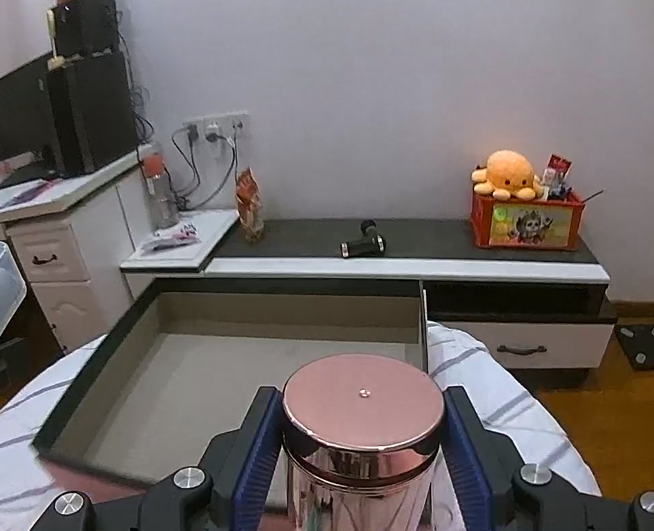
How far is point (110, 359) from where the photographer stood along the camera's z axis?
0.334 metres

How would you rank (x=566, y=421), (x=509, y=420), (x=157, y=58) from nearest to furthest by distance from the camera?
(x=509, y=420), (x=566, y=421), (x=157, y=58)

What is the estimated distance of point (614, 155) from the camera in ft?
3.762

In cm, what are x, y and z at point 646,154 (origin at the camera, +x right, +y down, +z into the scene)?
(109.9, -41.3, 111.0)

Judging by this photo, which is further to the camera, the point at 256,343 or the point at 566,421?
the point at 566,421

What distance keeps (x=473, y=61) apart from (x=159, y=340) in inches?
45.92

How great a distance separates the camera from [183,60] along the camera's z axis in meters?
1.241

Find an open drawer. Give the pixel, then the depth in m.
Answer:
(229, 343), 0.399 m

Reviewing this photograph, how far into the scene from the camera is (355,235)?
4.249 ft

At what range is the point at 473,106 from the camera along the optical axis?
118.4 centimetres

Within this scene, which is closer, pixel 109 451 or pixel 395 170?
pixel 109 451

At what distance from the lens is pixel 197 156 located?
4.577 feet

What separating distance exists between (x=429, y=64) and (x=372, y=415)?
1.266m

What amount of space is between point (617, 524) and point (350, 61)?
131.5cm

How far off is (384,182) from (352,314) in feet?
3.349

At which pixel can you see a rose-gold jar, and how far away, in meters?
(362,452), 0.088 meters

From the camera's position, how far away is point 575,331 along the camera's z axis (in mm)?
1046

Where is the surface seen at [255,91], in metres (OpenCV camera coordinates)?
(-0.237, -0.566, 1.267)

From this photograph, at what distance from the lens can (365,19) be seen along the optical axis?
110.6 centimetres
